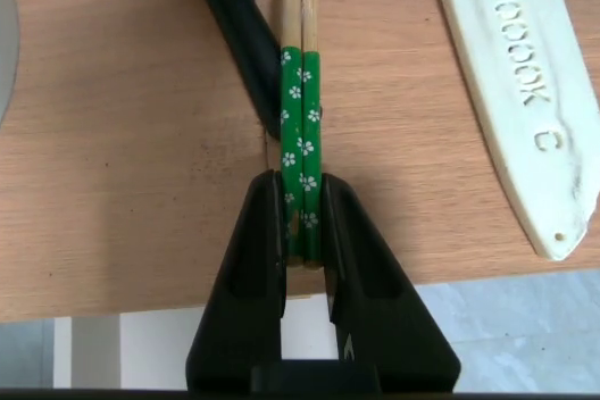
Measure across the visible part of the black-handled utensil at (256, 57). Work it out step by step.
Actual size ≈ 1.7 cm
Endpoints: (236, 67), (278, 48)
Size in pixels = √((278 − 236)² + (67 − 48)²) = 46 px
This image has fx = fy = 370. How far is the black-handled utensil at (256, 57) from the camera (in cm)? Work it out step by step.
Depth = focal length × actual size ÷ size in pixels = 370 × 1.7 ÷ 46 = 13.7 cm
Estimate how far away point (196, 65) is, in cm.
13.8
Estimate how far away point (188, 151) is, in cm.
13.2
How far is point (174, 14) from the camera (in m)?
0.142
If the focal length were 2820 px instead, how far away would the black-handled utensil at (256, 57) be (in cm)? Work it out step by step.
Depth = focal length × actual size ÷ size in pixels = 2820 × 1.7 ÷ 46 = 104.2 cm
